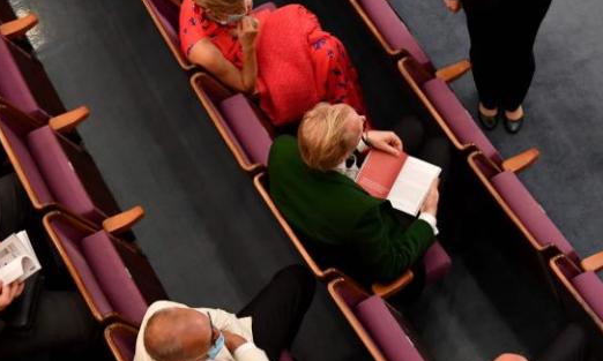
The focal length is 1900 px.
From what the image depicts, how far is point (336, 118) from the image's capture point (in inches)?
146

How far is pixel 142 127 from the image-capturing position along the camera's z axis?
18.0 feet

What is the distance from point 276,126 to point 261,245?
55 cm

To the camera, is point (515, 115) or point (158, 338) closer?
point (158, 338)

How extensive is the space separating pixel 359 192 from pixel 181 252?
128 cm

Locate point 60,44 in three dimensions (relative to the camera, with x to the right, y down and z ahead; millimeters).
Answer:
(-733, -415, 5757)

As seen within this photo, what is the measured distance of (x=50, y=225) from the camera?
3.98 metres

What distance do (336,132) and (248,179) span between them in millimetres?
1679

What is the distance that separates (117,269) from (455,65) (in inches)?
50.8

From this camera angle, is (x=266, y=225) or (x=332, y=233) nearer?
(x=332, y=233)

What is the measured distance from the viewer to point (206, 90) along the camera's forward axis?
4.39m

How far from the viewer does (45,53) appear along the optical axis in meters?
5.73

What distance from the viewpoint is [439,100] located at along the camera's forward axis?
4.53 m

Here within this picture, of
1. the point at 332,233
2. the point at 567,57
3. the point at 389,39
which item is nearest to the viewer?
the point at 332,233

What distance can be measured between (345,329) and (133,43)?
1375mm

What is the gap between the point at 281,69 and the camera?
4.41 metres

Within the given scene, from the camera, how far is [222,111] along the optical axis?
4.50 metres

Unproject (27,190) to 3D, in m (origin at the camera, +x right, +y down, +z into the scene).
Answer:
(-0.61, 0.02, 4.19)

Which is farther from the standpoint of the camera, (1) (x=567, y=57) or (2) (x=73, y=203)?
(1) (x=567, y=57)

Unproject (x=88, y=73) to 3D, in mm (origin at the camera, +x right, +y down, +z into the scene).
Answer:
(-636, -320, 5644)

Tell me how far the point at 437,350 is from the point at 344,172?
0.78 m

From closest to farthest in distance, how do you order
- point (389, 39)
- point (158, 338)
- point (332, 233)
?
point (158, 338) → point (332, 233) → point (389, 39)

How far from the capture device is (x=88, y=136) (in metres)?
5.43
